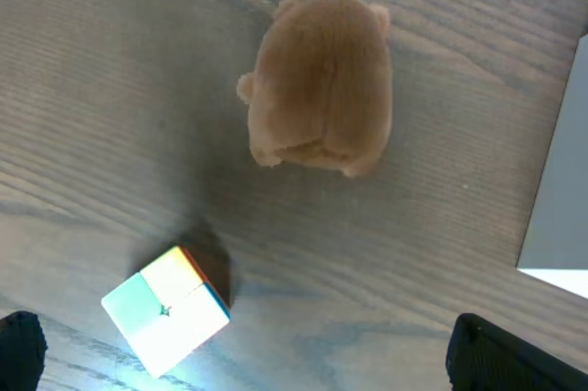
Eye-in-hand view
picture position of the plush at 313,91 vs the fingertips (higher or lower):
Higher.
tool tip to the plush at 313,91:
16cm.
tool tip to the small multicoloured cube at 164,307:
14cm.
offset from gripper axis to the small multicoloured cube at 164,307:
4cm left; 8cm down.
